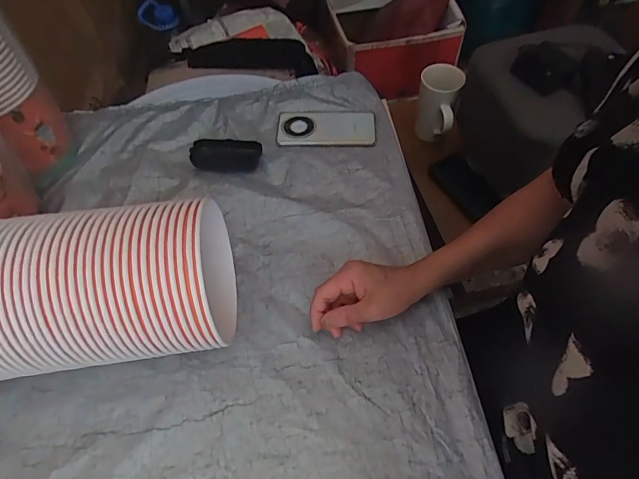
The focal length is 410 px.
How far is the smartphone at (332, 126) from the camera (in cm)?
68.7
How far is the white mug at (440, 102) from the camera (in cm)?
84.8
